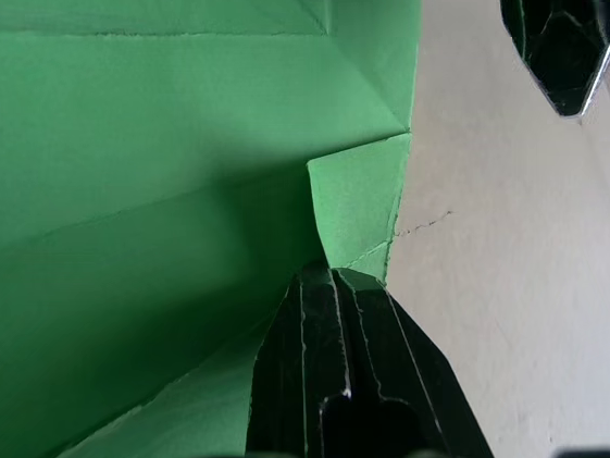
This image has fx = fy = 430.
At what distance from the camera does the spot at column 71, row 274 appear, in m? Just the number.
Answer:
0.074
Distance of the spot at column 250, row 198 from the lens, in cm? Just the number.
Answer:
9.8
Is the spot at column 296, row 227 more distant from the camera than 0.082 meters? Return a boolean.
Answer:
true
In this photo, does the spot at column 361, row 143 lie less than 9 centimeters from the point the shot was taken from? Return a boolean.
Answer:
false
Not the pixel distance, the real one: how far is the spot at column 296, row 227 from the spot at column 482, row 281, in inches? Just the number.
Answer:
3.0
